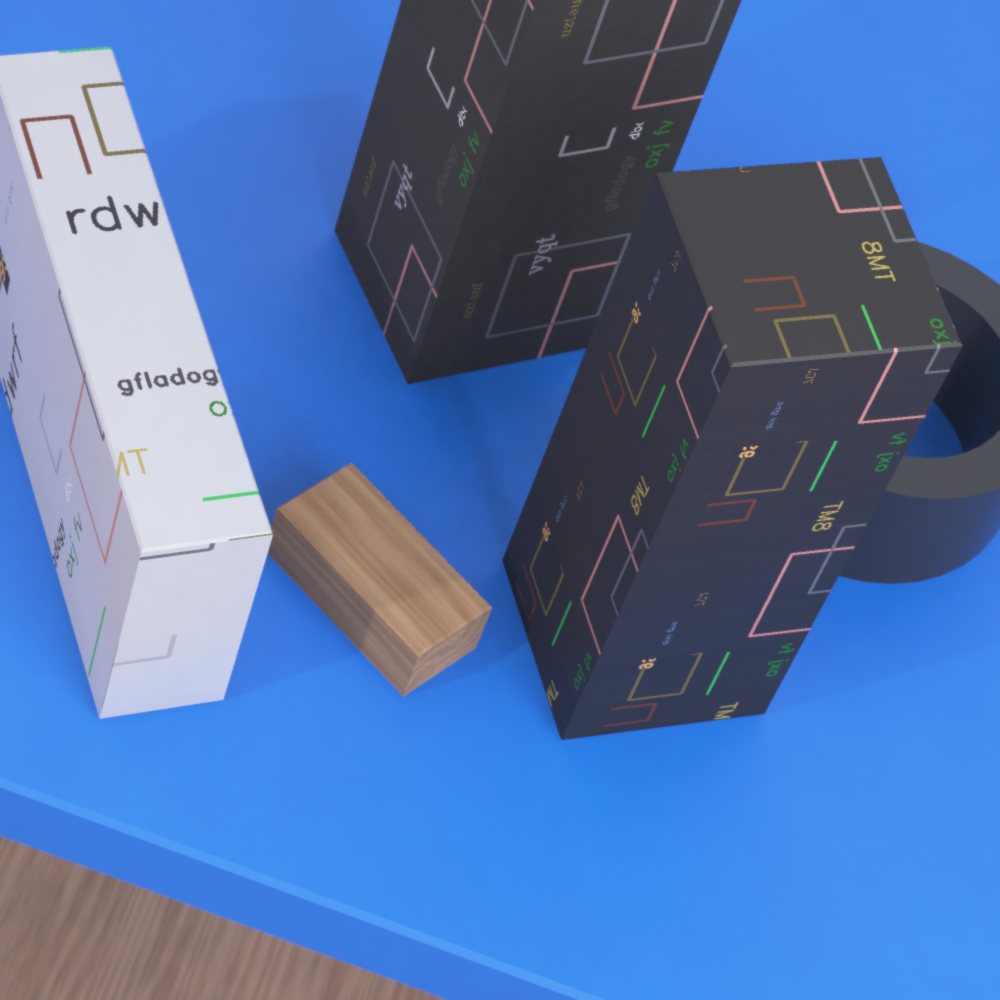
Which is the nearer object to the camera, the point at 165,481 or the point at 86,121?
the point at 165,481

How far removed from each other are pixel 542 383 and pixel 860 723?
0.16 metres

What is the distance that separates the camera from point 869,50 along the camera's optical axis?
49.61 inches

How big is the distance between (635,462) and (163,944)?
976 mm

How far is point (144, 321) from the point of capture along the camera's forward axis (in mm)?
998

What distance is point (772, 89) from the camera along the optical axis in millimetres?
1237

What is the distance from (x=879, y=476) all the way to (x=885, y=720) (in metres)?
0.14

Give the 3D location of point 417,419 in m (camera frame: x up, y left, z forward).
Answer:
(0.026, 0.027, 1.113)

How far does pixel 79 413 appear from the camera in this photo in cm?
99.6

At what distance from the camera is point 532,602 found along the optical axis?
41.91 inches

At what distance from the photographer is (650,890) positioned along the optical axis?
102.9 centimetres

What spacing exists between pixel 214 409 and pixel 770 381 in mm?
168

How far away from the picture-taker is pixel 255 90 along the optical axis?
1181mm

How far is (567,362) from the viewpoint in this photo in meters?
1.14

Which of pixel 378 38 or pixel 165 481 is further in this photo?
pixel 378 38

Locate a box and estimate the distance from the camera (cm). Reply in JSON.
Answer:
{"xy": [119, 394], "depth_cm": 98.0}

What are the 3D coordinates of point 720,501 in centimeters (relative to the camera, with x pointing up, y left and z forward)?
(0.0, -6.1, 96.0)

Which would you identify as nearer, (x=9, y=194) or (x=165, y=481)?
(x=165, y=481)
